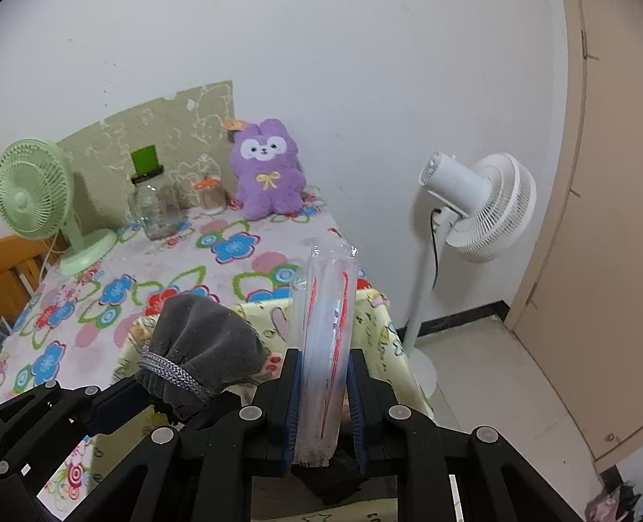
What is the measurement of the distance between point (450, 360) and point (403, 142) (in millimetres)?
877

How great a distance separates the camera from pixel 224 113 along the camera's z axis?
1.779 feet

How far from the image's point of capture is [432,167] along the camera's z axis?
0.583 m

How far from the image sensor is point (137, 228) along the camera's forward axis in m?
0.577

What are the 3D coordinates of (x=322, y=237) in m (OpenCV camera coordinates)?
(0.002, -0.039, 0.466)

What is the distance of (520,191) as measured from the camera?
47.6cm

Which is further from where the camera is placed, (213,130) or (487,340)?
(487,340)

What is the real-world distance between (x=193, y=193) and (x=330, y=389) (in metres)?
0.638

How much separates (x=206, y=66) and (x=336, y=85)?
289mm

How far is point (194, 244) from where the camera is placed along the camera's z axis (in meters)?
0.482

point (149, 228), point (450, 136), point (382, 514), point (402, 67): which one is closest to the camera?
point (382, 514)

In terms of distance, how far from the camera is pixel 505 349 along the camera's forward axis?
1.054m

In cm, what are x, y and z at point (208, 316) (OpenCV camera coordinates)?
(-4.8, 2.3, 11.5)

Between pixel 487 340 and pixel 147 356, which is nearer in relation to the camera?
pixel 147 356

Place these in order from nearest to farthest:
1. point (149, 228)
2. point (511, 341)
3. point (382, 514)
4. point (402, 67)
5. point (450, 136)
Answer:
point (382, 514), point (149, 228), point (402, 67), point (450, 136), point (511, 341)

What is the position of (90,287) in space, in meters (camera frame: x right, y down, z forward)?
(-0.425, 0.037, 0.400)

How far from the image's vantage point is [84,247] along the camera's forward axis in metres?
0.486

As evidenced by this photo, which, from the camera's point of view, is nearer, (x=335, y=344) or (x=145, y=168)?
(x=335, y=344)

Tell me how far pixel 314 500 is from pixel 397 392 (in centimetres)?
10.1

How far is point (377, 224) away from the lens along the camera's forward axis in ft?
2.578

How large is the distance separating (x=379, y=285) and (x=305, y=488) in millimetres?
785

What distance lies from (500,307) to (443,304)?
404mm

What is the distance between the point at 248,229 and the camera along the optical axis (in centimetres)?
50.8
